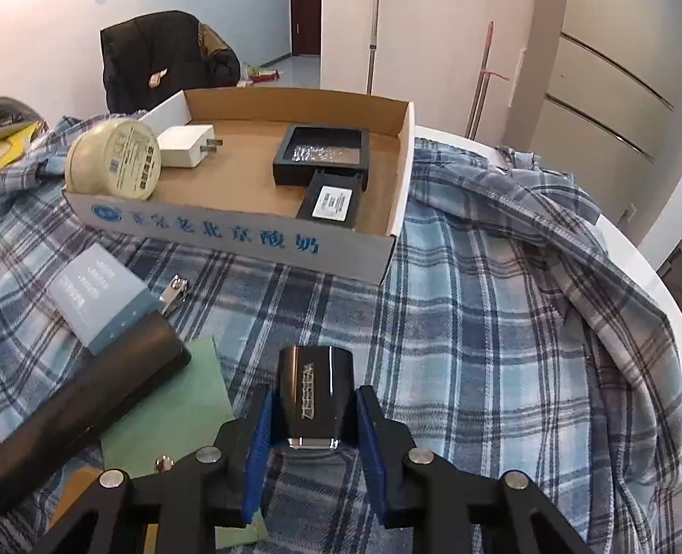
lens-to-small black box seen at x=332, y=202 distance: 19.8 cm.
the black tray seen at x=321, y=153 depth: 24.9 cm.
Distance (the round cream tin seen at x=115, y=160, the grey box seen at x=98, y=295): 9.9 cm.
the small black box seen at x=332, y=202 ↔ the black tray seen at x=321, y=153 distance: 7.4 cm.
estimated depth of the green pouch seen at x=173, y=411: 11.8 cm.
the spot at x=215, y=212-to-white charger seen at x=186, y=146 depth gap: 7.7 cm.
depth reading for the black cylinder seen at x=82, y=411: 9.7 cm.
